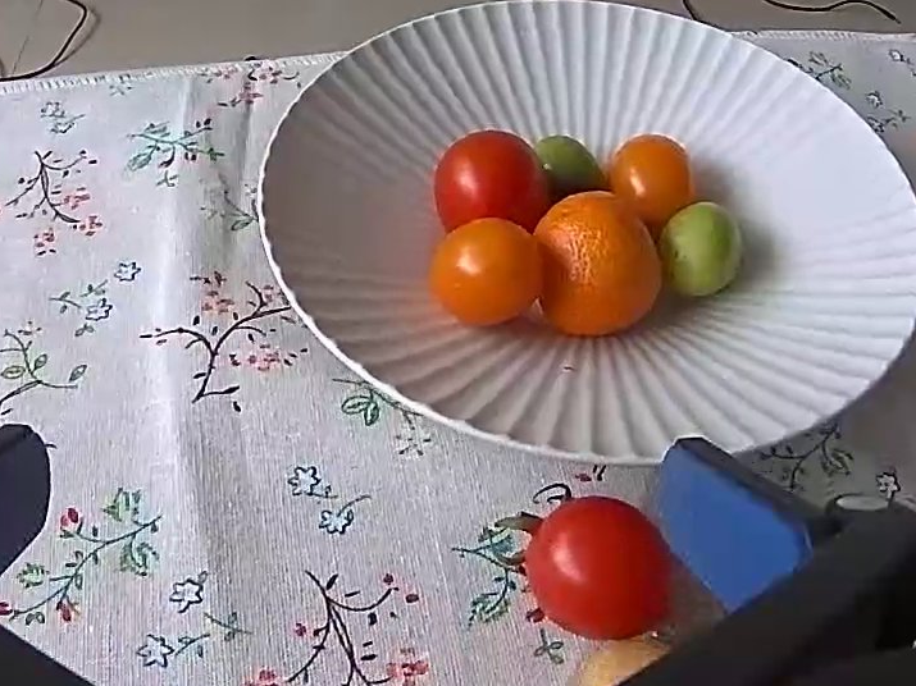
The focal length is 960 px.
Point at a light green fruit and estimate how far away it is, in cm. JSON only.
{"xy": [700, 242], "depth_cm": 26.7}
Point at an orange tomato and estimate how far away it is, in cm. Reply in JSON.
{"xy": [486, 265], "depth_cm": 25.1}
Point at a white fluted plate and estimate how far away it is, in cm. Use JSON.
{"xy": [756, 364], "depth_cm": 24.4}
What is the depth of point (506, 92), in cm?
33.9
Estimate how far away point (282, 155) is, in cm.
29.3
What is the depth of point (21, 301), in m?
0.30
